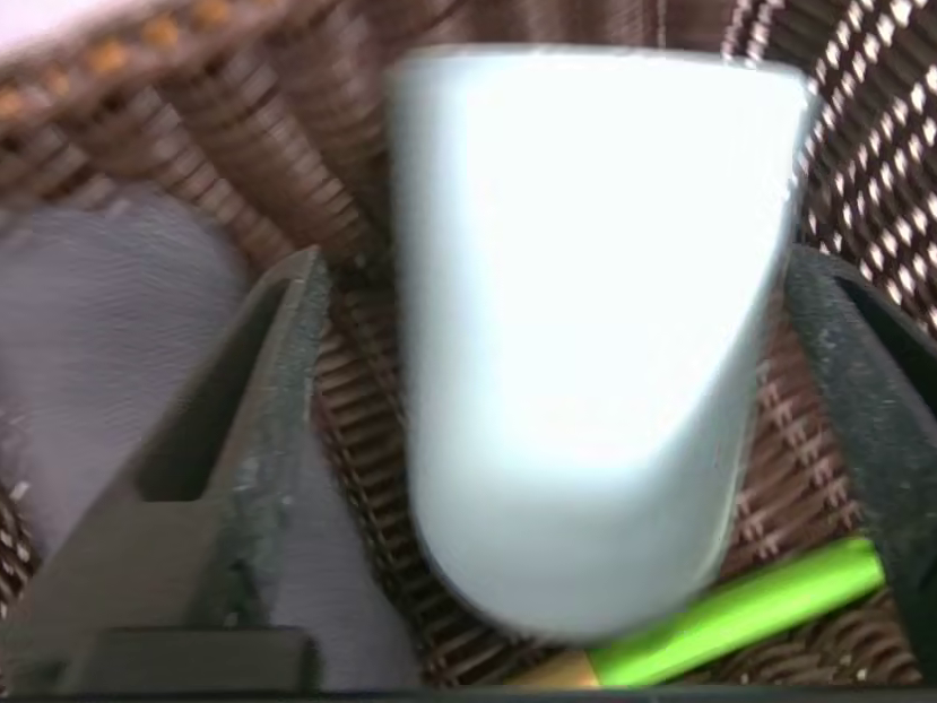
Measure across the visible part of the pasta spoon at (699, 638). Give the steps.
Real size ≈ 1.3 cm
Endpoints: (687, 609), (709, 662)
Apparent size = √((709 − 687)² + (662 − 609)²) = 57 px
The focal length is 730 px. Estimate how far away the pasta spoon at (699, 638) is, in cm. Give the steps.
Distance = focal length × real size ÷ apparent size = 730 × 1.3 ÷ 57 = 16.6 cm
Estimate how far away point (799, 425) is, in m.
0.19
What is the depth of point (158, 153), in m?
0.15
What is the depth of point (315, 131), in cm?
16.1
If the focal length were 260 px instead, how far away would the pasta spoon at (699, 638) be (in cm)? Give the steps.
Distance = focal length × real size ÷ apparent size = 260 × 1.3 ÷ 57 = 5.9 cm
